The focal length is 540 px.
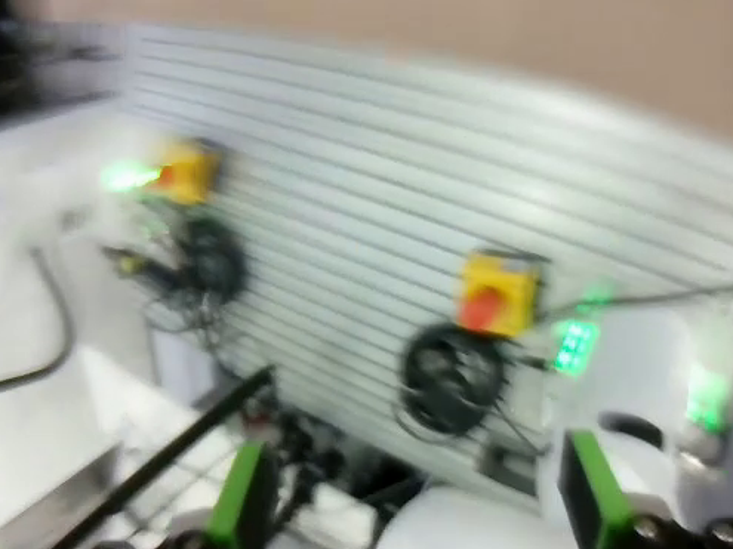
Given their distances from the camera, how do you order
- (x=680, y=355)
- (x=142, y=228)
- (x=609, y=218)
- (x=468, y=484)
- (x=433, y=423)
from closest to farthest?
1. (x=680, y=355)
2. (x=609, y=218)
3. (x=433, y=423)
4. (x=468, y=484)
5. (x=142, y=228)

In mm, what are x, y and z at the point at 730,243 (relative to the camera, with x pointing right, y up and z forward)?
(360, 34, 450)

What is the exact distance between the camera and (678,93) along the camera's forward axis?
31.9cm

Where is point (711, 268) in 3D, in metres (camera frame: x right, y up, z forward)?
(0.348, 0.008, 0.469)

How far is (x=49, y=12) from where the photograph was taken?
0.672 m

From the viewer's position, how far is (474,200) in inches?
23.10

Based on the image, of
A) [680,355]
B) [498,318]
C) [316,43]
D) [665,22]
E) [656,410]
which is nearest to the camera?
[665,22]

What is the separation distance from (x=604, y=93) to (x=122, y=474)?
37.38 inches

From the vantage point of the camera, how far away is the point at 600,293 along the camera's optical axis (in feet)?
1.783

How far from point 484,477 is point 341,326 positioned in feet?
0.988

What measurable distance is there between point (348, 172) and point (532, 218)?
0.770 ft

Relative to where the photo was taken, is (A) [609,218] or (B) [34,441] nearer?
(A) [609,218]

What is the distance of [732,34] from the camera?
0.923 ft

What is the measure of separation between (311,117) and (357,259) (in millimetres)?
194

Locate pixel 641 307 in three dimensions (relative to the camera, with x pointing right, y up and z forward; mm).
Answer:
(283, -32, 504)

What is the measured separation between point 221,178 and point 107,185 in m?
0.184

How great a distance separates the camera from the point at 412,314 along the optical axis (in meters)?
0.696

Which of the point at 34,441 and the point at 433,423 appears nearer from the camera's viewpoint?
the point at 433,423

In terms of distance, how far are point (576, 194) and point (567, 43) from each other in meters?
0.205

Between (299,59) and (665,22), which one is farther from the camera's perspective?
(299,59)

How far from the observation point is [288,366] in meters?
0.871

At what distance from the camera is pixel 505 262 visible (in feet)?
1.833

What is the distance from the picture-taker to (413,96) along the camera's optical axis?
0.578 m
